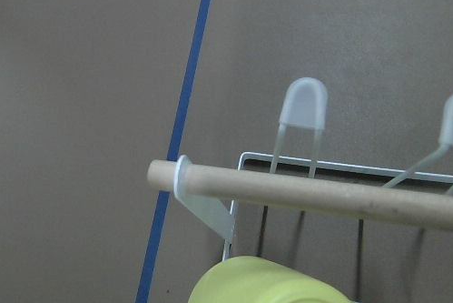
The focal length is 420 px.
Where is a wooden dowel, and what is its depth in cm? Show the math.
Location: (425, 209)
Opposite edges: (329, 214), (334, 181)
Apparent span = √((334 - 329)² + (214 - 181)²) = 33 px
Actual span ≈ 1.3 cm
Depth = focal length · actual span / apparent span = 420 · 1.3 / 33 = 16.5 cm
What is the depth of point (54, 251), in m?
0.375
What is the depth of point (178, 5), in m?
0.433
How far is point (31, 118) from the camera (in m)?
0.430
